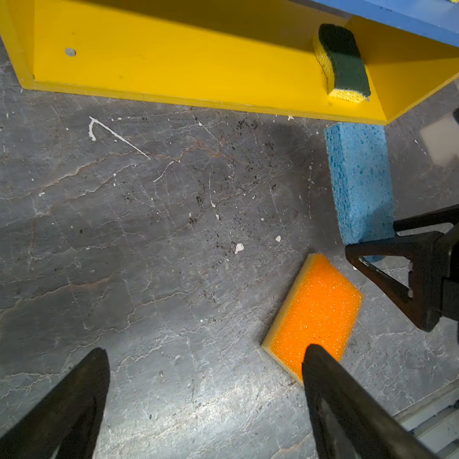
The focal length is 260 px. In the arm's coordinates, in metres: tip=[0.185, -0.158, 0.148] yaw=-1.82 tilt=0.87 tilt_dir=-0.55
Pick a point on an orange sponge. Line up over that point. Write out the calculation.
Orange sponge: at (315, 314)
Spot straight below the gripper: (150, 340)
Offset right in the picture ≈ 0.159 m
Offset up in the picture ≈ 0.020 m
Picture right, in the arm's axes = (cos(yaw), sin(yaw)) = (cos(-1.82), sin(-1.82)) = (-0.247, -0.969)
Picture up, in the arm's axes = (-sin(yaw), cos(yaw)) = (0.969, -0.247)
Move = offset right × picture right + offset up × picture up = 0.159 × (-0.247, -0.969) + 0.020 × (0.969, -0.247) = (-0.020, -0.159) m
Target = tip + move = (0.185, -0.158) + (-0.020, -0.159) = (0.165, -0.317) m
Distance to move = √((-0.020)² + (-0.159)²) = 0.160 m
Lined up to begin with (within 0.02 m)? 0.160 ≥ 0.02, so no
